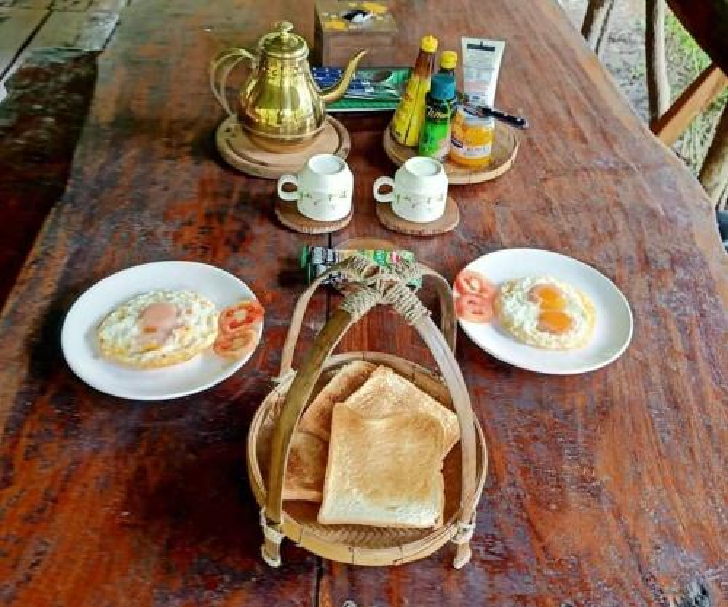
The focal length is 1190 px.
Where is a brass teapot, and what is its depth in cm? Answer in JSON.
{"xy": [278, 90], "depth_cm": 166.5}
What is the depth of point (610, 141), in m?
1.849
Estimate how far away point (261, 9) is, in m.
2.148
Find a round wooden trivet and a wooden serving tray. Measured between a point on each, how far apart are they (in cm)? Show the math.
Round wooden trivet: at (274, 160), depth ≈ 172.3 cm
Wooden serving tray: at (465, 172), depth ≈ 173.1 cm
Offset across the image ≈ 27.8 cm
Depth offset = 173.1 - 172.3 = 0.8 cm
Straight-line distance = sqrt(offset across the image^2 + depth offset^2) = sqrt(27.8^2 + 0.8^2) = 27.8 cm
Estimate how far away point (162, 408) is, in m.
1.378
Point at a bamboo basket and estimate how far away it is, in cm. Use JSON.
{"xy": [316, 376], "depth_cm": 115.0}
